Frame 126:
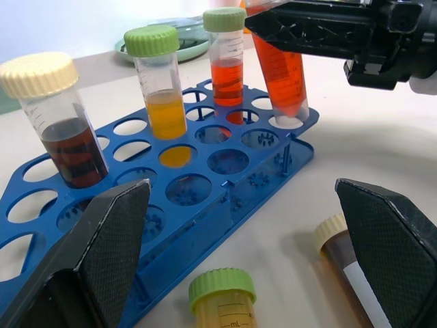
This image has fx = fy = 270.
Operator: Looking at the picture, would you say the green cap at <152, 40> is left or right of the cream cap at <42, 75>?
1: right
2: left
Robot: 1: right
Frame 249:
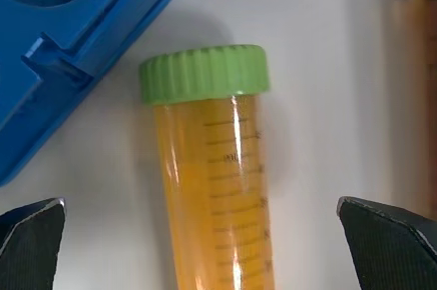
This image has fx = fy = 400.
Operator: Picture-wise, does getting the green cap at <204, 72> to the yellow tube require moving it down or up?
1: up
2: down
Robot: 2: down
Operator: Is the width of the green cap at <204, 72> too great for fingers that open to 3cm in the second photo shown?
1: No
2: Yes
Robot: 1: No
